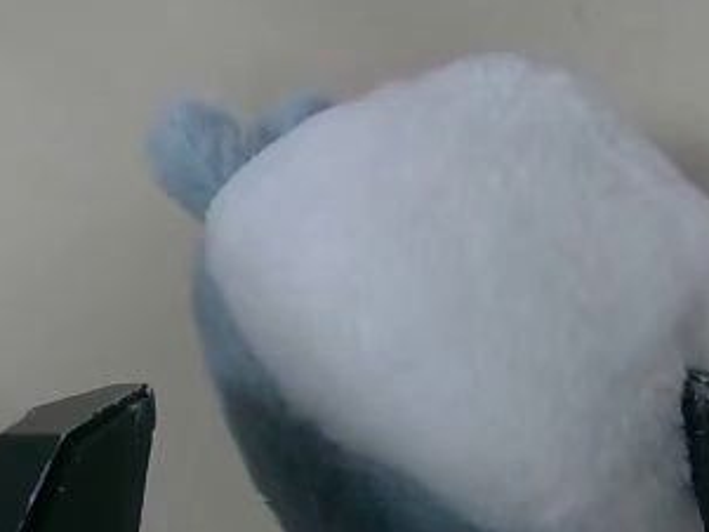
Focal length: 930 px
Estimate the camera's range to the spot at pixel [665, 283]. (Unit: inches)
3.8
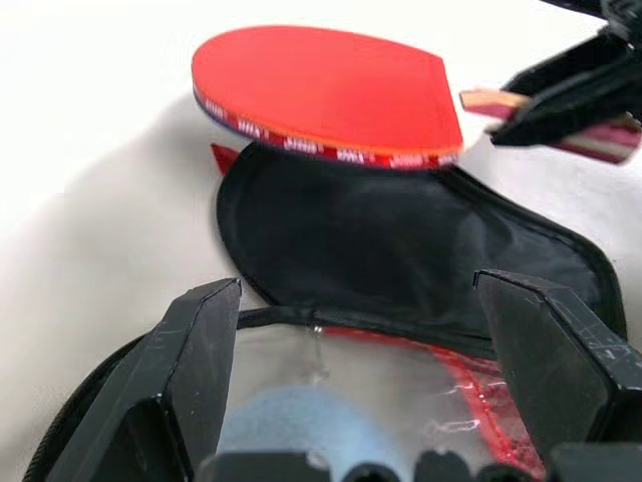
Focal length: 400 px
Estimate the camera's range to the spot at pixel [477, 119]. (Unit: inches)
8.0
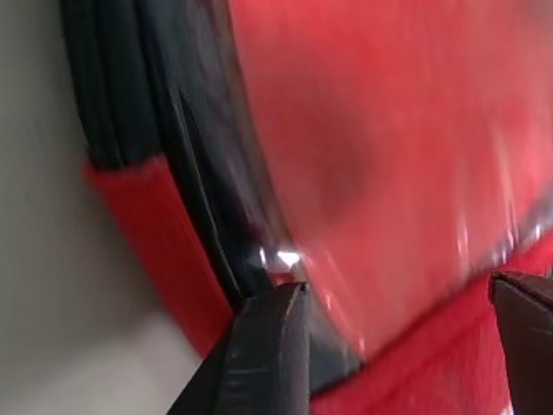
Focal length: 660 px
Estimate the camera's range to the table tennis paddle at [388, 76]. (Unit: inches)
4.6
